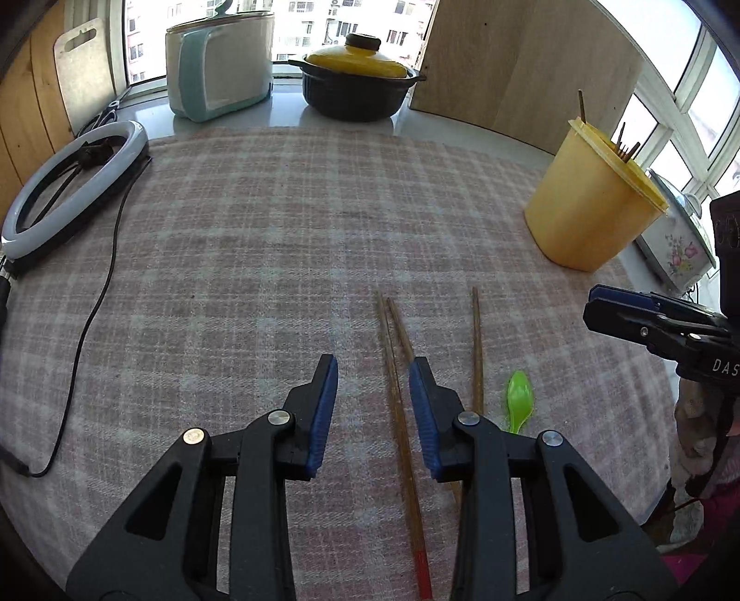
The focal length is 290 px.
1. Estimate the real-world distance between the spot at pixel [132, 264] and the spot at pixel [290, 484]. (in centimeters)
It comes to 19.8 centimeters.
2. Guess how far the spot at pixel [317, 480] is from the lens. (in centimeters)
Estimated at 12.9 centimeters.
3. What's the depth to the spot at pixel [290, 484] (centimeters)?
Roughly 12.5 centimeters from the viewpoint.
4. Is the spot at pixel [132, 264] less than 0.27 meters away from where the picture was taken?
yes
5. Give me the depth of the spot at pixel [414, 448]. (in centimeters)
Depth: 15.0 centimeters.
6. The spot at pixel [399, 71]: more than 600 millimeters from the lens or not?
no
